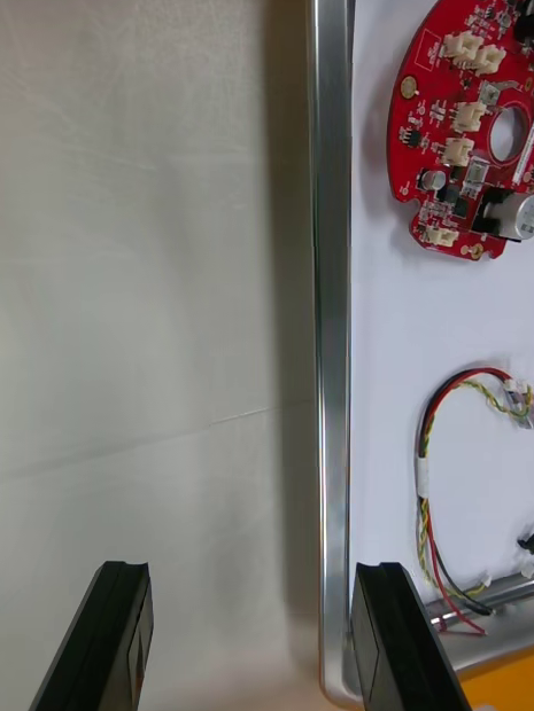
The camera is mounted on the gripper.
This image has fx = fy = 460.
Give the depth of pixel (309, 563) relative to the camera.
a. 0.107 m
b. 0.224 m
b
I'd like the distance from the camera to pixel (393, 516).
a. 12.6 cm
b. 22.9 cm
b
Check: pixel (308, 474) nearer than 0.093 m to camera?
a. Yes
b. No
b
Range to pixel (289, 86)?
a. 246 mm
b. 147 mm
b
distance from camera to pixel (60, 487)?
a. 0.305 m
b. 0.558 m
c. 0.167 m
c
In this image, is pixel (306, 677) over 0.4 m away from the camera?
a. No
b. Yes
a
